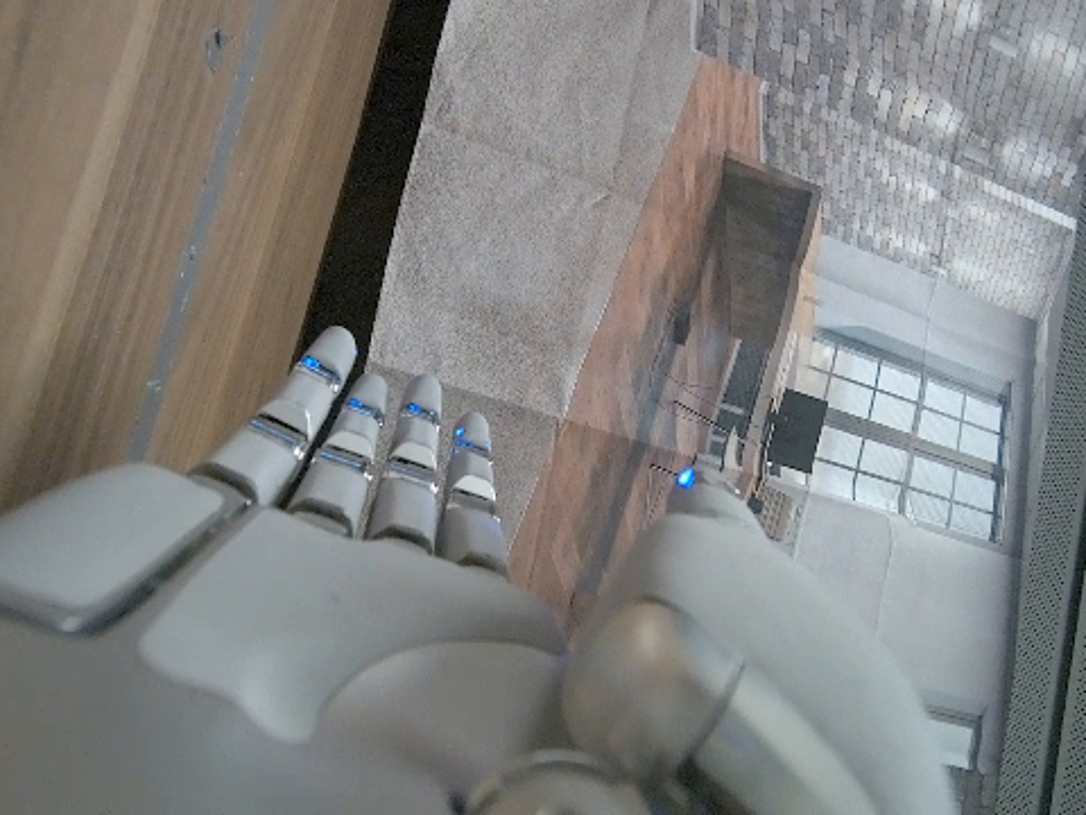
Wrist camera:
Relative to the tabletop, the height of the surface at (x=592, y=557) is three hundred twenty-five millimetres.
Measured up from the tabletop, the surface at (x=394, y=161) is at forty-three millimetres.
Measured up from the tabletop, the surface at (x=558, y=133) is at one hundred eighty-nine millimetres.
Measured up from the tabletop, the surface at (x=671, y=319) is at three hundred forty-nine millimetres.
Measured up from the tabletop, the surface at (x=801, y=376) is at five hundred nine millimetres.
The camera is one hundred twenty-one millimetres above the tabletop.
